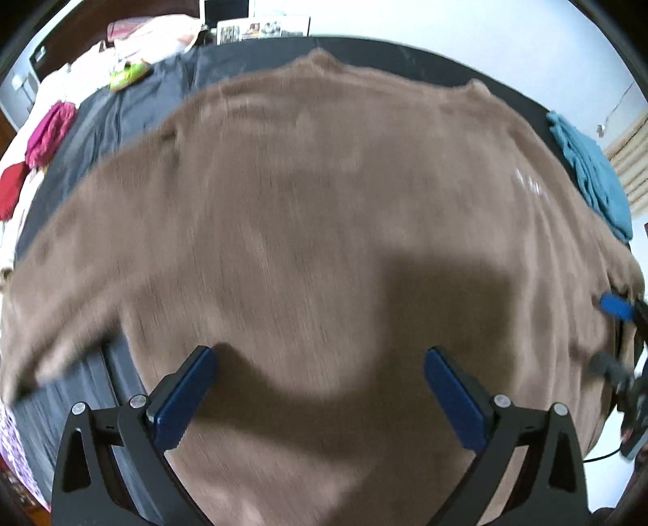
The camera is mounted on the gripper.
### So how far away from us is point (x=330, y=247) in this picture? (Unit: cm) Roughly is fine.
Around 13 cm.

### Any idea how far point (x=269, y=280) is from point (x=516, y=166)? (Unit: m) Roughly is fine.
Straight line: 0.25 m.

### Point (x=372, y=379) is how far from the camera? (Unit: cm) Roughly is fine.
Roughly 11 cm.

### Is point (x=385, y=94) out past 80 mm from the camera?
yes

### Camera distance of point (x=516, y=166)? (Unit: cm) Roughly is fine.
Looks like 17 cm.

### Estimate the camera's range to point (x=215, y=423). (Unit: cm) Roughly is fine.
10 cm from the camera.

